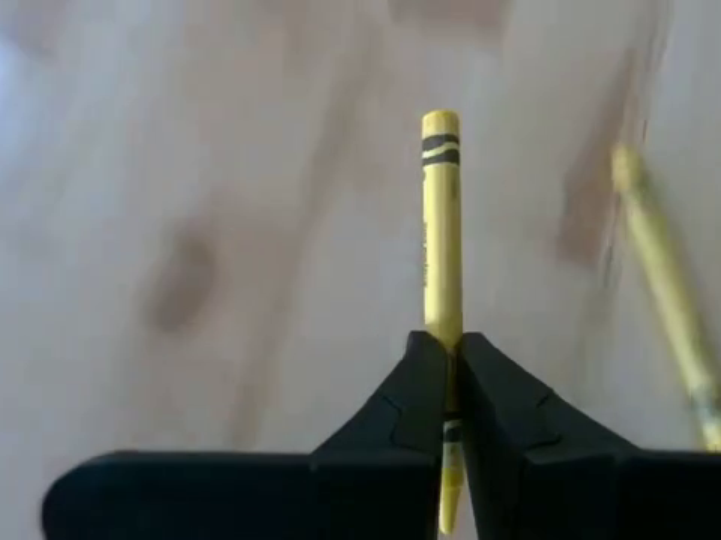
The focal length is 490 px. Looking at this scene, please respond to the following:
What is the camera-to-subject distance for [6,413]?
0.14 meters

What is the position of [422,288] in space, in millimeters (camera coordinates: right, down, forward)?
(18, 5, 135)

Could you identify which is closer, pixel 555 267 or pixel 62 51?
pixel 555 267

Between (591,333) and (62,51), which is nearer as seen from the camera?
(591,333)

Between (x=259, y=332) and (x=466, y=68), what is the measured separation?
10.1 centimetres

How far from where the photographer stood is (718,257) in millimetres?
129

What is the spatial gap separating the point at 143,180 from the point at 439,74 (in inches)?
3.72

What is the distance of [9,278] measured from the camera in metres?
0.15

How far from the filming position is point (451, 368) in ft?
0.29

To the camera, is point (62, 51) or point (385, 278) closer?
point (385, 278)

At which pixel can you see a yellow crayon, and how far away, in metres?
(440, 225), 0.102 metres

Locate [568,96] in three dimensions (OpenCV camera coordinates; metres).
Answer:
(0.064, -0.053, 0.144)

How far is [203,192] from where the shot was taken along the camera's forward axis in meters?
0.15

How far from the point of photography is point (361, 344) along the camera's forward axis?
133 millimetres

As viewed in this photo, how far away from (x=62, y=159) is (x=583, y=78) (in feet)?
0.53

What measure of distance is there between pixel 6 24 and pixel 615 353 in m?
0.21

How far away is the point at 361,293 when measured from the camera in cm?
13.6

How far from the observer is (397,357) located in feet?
0.43
